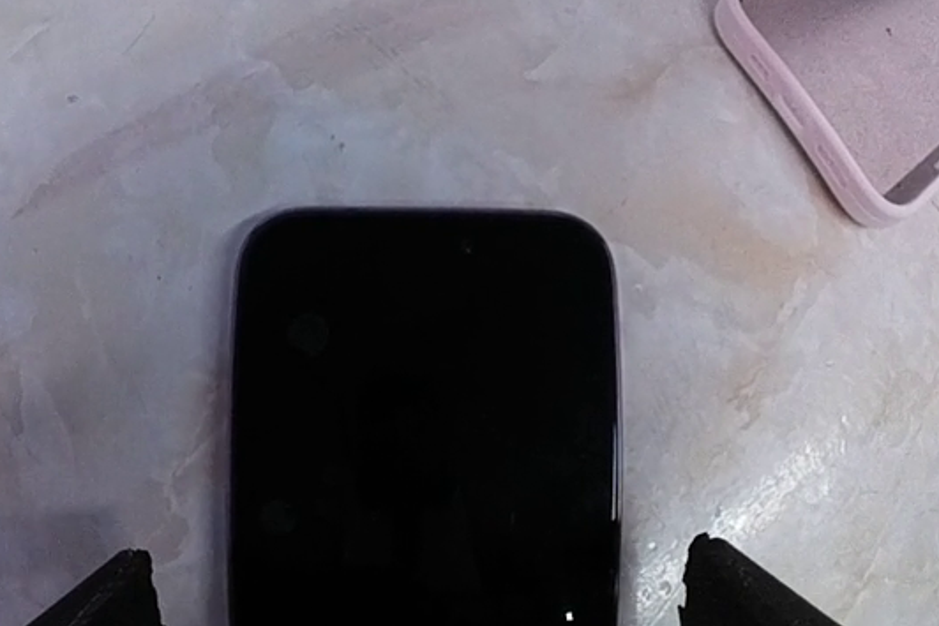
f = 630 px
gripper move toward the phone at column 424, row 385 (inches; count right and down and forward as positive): (0.0, -0.8, 1.1)
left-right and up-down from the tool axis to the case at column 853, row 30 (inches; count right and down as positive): (5.1, -3.6)
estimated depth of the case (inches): 5.6
